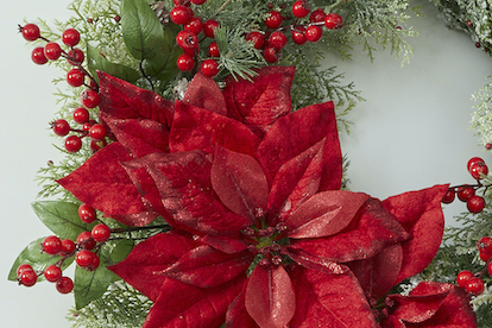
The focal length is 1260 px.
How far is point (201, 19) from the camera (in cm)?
106.5
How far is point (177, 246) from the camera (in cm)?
104.9
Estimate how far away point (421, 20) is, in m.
1.166
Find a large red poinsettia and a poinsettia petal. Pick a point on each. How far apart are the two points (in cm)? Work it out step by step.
Large red poinsettia: at (239, 215), depth ~ 103.2 cm
Poinsettia petal: at (184, 191), depth ~ 101.9 cm
Offset across the image ~ 4.6 cm
Depth offset = 103.2 - 101.9 = 1.3 cm
Distance = sqrt(offset across the image**2 + depth offset**2) = sqrt(4.6**2 + 1.3**2) = 4.8 cm
